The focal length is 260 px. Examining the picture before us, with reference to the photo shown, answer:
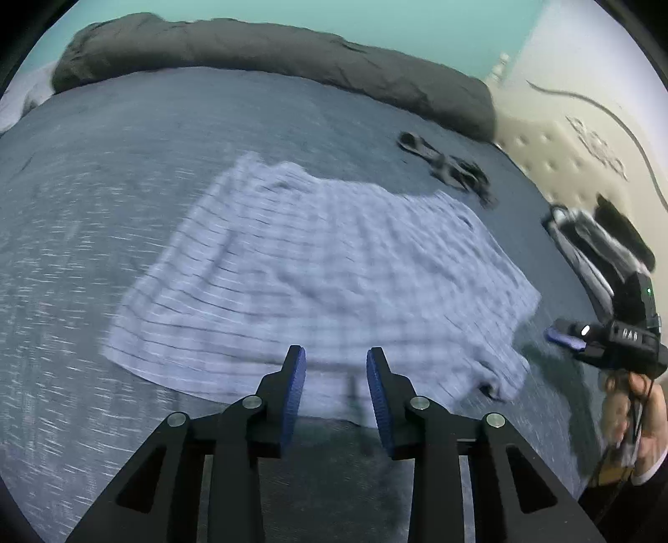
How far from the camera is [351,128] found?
1.468 ft

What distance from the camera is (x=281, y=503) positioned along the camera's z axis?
3.91 inches

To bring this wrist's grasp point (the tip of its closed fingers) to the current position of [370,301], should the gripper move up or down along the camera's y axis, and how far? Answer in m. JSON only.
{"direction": "up", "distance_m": 0.022}

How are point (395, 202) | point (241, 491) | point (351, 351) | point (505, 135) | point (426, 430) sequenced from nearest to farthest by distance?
point (241, 491) → point (426, 430) → point (351, 351) → point (395, 202) → point (505, 135)

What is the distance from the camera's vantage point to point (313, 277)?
0.636 ft

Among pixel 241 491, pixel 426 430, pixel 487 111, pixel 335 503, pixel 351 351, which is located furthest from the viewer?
pixel 487 111

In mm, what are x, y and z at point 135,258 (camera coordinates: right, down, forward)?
(-146, -19, 148)

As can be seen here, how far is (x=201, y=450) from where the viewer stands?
0.199 feet

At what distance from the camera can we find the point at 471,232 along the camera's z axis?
32.6cm

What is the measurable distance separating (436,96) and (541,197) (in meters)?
0.585

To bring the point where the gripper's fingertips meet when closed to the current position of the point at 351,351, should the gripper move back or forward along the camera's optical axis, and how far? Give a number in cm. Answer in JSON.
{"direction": "forward", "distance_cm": 3.4}

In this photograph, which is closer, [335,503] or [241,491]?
[241,491]

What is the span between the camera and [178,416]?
0.064 m

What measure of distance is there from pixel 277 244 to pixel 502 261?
32.9 centimetres

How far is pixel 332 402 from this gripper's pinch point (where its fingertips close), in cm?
4.1

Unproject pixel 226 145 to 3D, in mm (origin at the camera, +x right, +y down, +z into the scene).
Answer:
(-134, -173, 268)

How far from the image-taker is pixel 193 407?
0.378ft

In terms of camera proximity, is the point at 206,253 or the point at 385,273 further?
the point at 385,273

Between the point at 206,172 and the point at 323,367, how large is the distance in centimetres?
22.0

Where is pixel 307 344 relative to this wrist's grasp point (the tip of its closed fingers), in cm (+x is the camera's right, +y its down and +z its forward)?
(-1.7, 0.3, 2.9)

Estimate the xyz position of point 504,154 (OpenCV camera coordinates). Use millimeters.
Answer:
(821, -626, 931)

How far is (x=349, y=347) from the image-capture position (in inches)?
6.55

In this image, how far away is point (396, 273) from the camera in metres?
0.225

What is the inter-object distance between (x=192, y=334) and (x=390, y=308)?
0.143 meters

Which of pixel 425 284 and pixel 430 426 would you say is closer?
pixel 430 426

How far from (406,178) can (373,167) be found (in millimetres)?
60

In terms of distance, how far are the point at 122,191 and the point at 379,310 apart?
259 millimetres
